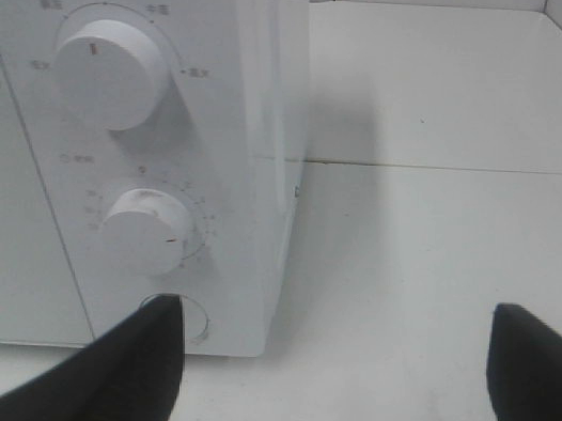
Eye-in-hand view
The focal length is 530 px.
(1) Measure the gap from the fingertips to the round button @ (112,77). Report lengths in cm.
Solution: About 13.3 centimetres.
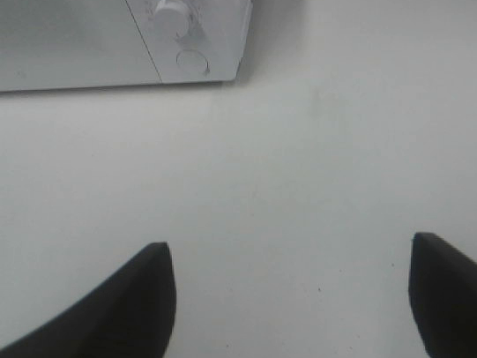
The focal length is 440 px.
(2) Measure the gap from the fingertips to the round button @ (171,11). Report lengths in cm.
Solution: About 38.2 centimetres.
